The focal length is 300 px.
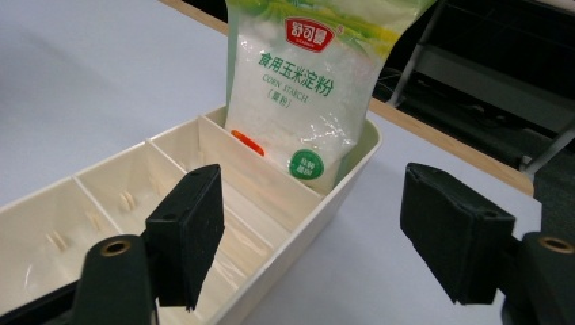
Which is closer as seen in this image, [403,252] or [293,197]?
[293,197]

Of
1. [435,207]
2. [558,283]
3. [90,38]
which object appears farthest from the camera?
[90,38]

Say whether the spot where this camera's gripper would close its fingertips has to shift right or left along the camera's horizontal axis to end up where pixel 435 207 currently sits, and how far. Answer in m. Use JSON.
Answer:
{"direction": "right", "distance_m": 0.032}

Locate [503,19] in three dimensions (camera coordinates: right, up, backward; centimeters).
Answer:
(101.5, 66.9, -137.0)

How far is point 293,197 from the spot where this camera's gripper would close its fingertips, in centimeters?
10.5

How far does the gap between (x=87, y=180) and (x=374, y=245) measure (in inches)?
8.95

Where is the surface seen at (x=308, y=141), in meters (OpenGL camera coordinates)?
(0.015, 0.014, -0.203)

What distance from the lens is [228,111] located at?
25.0 centimetres

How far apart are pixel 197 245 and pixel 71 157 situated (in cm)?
26.0

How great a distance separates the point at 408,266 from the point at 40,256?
0.272 m

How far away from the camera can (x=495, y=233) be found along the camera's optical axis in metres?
0.066

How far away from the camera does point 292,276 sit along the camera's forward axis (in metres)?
0.225

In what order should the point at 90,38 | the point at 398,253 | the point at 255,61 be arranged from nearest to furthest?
the point at 255,61 → the point at 398,253 → the point at 90,38

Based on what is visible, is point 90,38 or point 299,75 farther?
point 90,38

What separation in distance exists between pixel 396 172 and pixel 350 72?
182 millimetres

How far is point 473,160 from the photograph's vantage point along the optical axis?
15.86 inches

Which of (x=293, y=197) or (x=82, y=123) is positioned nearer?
(x=293, y=197)

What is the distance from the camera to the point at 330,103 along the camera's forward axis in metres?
0.193

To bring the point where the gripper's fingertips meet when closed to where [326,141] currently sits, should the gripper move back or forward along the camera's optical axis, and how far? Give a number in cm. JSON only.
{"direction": "forward", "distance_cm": 8.6}

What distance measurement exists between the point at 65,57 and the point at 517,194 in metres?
0.575

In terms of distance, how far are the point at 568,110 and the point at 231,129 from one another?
1.661 meters

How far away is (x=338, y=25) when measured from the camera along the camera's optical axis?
0.180 metres

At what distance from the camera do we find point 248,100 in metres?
0.229

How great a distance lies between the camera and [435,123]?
166.2 cm

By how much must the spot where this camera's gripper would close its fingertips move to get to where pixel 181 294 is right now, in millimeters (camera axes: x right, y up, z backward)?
(-34, -25, 43)

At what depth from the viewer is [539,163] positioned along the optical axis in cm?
138.8

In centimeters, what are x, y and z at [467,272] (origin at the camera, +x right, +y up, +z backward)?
(4.3, -2.7, -7.0)
